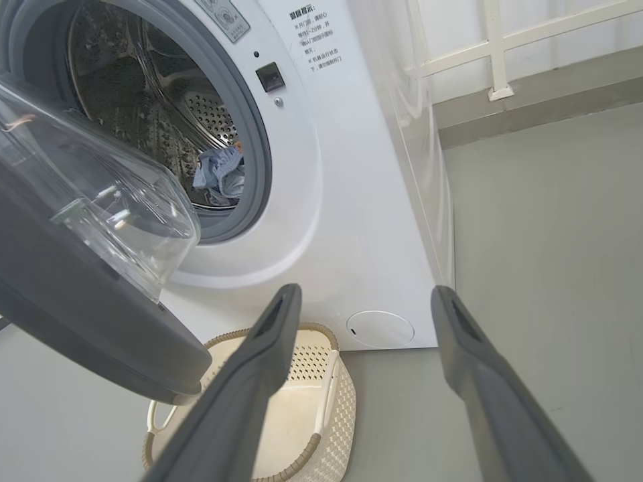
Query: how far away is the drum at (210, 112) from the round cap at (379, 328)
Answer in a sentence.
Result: It's about 51.4 centimeters.
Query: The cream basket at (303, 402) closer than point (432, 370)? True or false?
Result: False
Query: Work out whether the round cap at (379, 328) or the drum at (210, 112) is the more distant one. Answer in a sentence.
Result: It's the drum.
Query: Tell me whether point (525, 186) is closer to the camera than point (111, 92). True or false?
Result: False
